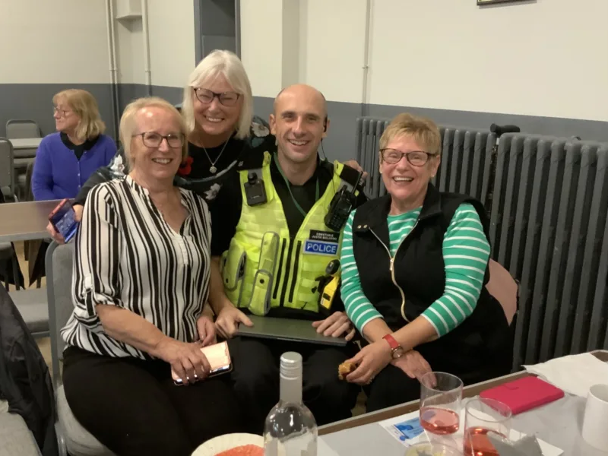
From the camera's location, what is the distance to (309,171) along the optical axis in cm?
197

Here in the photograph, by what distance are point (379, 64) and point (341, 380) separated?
2309 mm

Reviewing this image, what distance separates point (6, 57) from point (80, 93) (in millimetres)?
4573

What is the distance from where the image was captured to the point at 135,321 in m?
1.58

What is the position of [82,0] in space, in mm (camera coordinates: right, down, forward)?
(-2925, -3005, 7288)

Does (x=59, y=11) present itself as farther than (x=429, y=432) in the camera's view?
Yes

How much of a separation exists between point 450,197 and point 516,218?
2.85 ft

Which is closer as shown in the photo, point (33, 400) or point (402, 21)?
point (33, 400)

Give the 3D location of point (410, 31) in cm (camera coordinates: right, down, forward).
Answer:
(60, -111, 319)

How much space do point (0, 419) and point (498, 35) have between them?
2.55 meters

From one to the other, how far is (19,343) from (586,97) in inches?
89.3

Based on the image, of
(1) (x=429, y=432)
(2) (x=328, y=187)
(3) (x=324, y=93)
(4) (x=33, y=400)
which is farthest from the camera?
(3) (x=324, y=93)

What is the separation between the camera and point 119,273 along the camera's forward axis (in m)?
1.61

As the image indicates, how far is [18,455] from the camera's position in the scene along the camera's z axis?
137cm

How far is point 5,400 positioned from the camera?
5.11 feet

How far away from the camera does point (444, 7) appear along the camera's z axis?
2947mm

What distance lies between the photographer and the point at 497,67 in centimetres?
270

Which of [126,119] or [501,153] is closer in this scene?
[126,119]

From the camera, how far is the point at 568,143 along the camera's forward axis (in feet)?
7.31

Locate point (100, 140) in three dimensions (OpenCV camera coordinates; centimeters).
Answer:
(-126, -54, 343)

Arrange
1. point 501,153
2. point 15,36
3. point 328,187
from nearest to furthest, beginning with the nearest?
1. point 328,187
2. point 501,153
3. point 15,36

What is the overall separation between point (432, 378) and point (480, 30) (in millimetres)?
2181

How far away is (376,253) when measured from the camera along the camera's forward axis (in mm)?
1722
